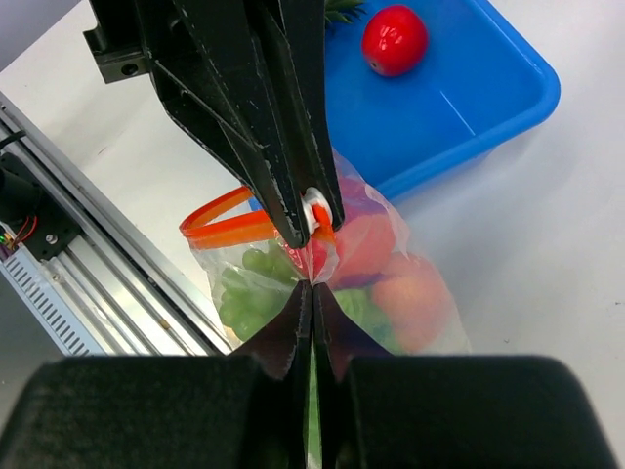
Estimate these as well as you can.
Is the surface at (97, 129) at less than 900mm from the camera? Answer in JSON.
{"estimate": true}
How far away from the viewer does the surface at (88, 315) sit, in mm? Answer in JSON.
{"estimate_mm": 489}
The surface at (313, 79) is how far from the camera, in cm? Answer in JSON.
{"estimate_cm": 11.8}
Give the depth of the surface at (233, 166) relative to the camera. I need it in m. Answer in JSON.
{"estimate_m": 0.146}
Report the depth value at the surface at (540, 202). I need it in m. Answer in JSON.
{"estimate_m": 0.441}
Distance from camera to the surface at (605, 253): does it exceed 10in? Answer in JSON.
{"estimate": true}
